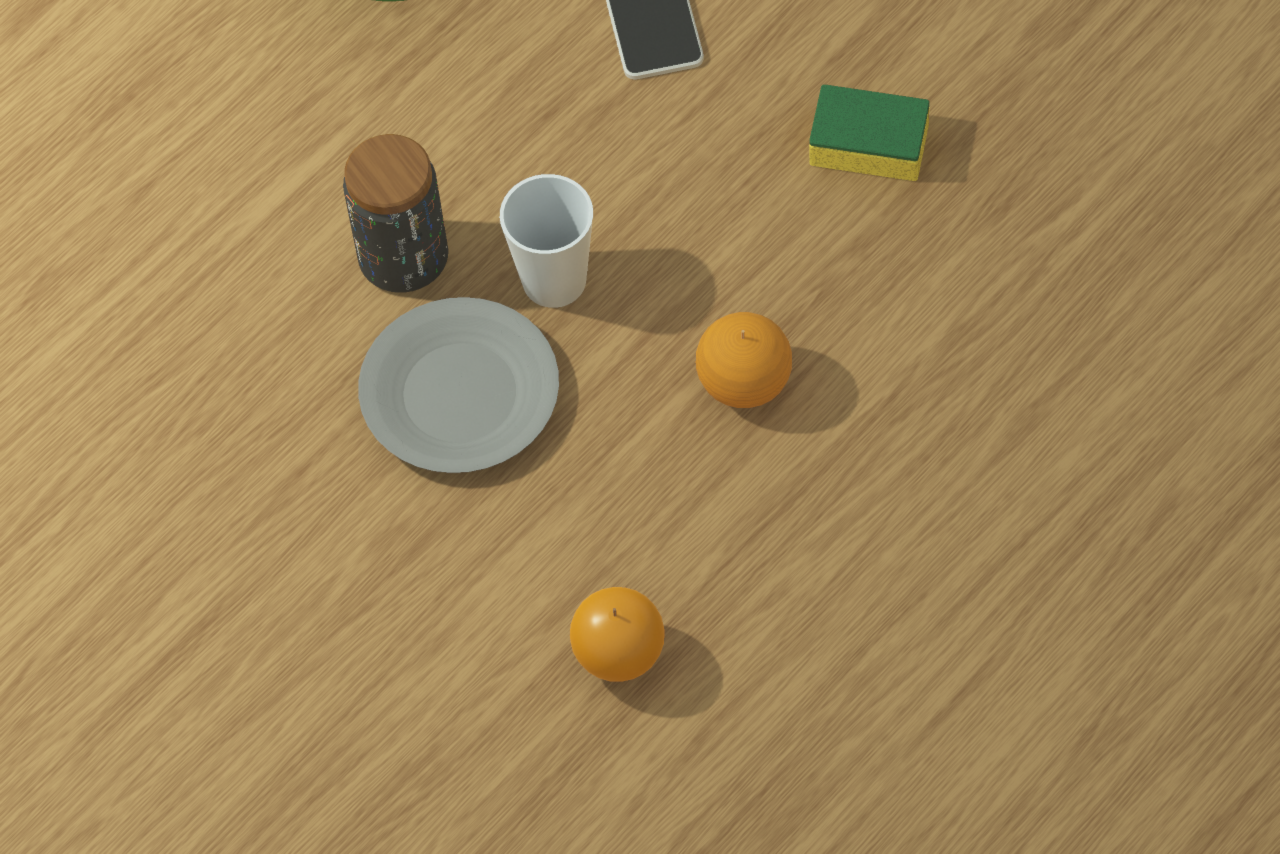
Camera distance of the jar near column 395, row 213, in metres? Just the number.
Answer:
3.09
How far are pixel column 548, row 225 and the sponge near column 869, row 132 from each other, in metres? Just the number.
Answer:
0.28
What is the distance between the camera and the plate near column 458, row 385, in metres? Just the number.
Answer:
3.15
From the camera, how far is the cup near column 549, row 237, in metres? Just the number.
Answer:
3.19
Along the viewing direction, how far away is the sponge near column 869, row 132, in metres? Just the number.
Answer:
3.21
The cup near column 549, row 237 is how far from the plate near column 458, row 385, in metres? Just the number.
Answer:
0.15
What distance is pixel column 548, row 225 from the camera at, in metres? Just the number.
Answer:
3.18
